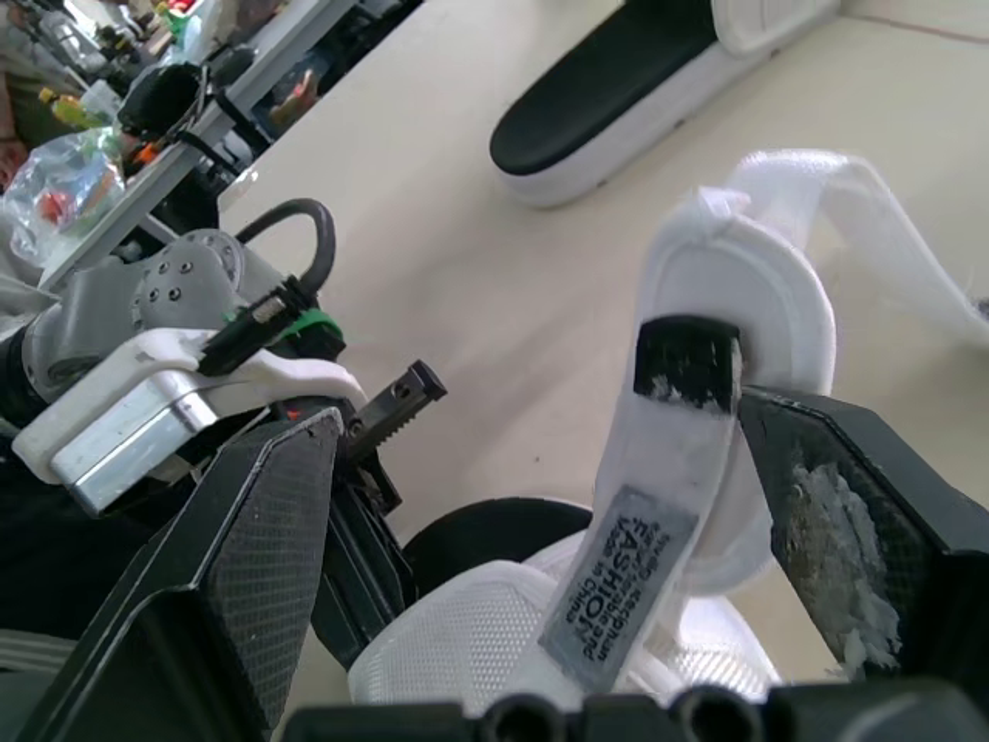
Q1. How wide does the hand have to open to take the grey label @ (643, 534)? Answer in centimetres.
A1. About 1.6cm, judging by the image.

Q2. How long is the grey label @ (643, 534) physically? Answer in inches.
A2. It's about 1.5in long.

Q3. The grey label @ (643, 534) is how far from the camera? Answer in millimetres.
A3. It's roughly 112mm from the lens.

